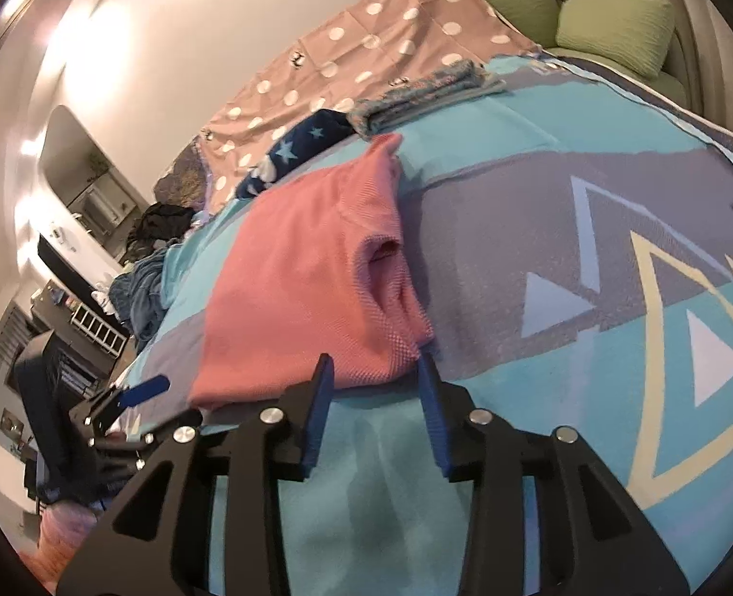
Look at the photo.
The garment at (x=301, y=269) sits 8 inches from the camera.
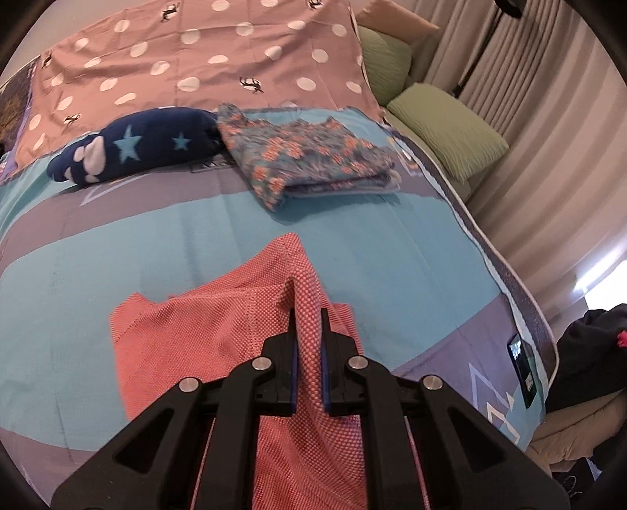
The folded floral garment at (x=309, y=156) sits 11 inches from the camera.
